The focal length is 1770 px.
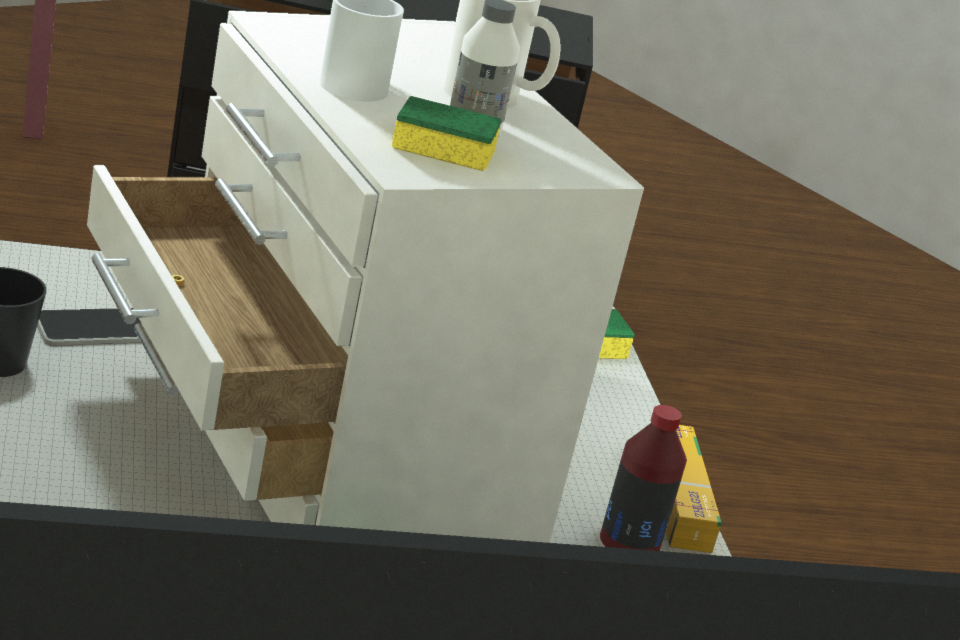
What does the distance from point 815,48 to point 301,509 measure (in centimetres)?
346.0

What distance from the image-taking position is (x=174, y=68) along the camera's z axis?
15.697 feet

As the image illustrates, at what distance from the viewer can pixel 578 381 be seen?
1.750 meters

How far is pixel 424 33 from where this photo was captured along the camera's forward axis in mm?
1938

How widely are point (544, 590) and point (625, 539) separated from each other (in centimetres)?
51.0

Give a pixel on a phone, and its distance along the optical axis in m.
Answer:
[86,327], 2.052 m

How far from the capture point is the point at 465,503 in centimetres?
176.7

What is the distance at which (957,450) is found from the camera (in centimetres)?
374.9

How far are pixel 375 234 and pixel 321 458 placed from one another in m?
0.244

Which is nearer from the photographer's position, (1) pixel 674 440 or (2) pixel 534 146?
(2) pixel 534 146

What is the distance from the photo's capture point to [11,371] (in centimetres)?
193.9

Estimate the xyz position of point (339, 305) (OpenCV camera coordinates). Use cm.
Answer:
(-12.7, -1.3, 160.7)

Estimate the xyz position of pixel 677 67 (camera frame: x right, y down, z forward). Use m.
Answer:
(0.582, -0.744, 5.232)

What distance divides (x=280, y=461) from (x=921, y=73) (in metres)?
3.346

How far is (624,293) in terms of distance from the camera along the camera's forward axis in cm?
410.2

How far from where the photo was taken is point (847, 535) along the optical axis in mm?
3354

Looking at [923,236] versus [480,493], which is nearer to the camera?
[480,493]

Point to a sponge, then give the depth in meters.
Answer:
[446,133], 1.613 meters

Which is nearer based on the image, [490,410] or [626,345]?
[490,410]
